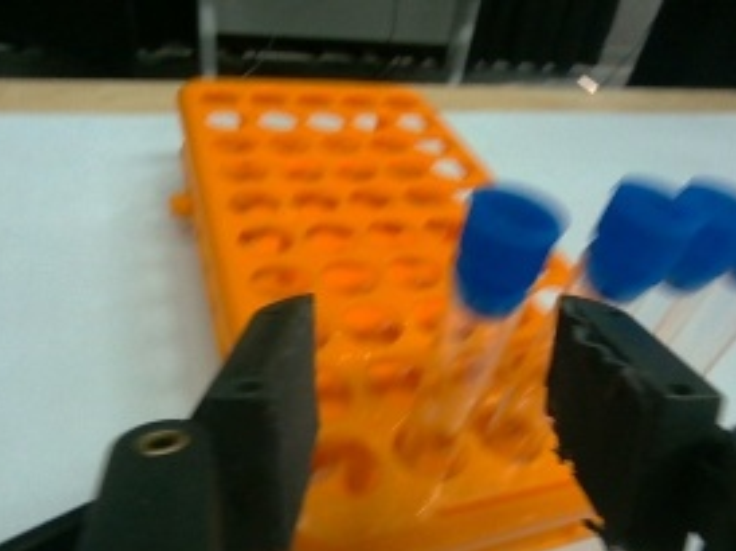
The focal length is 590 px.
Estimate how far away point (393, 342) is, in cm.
17.2
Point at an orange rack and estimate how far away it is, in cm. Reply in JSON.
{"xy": [331, 170], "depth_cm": 23.7}
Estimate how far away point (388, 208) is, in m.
0.228
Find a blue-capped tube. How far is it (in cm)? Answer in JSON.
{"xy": [517, 221], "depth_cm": 8.8}
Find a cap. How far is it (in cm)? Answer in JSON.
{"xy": [643, 232], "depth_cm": 9.7}
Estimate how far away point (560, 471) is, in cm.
14.6
